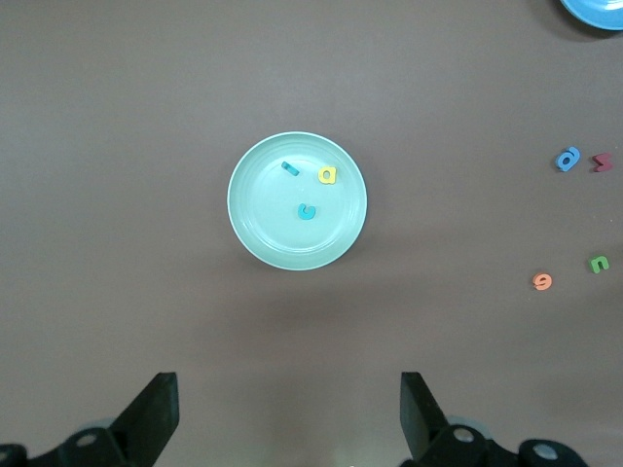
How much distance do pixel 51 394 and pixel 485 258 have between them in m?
0.742

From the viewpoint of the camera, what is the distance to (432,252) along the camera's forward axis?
57.3 cm

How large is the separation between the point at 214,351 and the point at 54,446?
340mm

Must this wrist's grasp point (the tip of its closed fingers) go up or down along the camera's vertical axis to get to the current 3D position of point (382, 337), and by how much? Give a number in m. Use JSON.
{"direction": "down", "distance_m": 0.096}

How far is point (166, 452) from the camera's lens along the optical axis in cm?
65.0

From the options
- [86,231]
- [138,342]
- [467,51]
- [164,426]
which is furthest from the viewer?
[138,342]

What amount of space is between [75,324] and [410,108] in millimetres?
615

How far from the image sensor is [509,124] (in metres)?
0.533

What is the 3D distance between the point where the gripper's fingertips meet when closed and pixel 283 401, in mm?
510

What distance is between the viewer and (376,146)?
1.776ft

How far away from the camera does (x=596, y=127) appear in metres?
0.534

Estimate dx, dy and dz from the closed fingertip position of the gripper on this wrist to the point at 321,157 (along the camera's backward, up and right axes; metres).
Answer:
(-0.372, 0.177, 0.021)

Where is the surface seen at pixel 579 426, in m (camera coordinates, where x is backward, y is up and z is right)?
(-0.632, -0.319, 0.448)

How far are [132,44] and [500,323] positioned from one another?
2.244ft

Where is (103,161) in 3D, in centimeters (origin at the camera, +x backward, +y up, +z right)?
(-54.8, 11.1, -30.9)

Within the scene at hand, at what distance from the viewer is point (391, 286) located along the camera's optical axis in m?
0.584

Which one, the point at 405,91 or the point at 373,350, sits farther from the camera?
the point at 373,350

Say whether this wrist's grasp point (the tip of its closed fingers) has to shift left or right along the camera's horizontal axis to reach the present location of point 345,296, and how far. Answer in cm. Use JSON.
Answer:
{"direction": "right", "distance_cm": 5.8}

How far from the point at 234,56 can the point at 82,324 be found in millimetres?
477

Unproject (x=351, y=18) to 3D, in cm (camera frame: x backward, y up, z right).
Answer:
(-50.7, 29.6, 5.1)

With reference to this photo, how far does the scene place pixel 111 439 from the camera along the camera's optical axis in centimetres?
10.4

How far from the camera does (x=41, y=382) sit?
2.044 feet

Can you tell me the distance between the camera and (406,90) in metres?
0.525

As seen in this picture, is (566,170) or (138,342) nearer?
(566,170)

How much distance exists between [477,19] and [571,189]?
0.278 meters

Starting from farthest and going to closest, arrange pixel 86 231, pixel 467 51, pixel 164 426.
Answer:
pixel 86 231 > pixel 467 51 > pixel 164 426
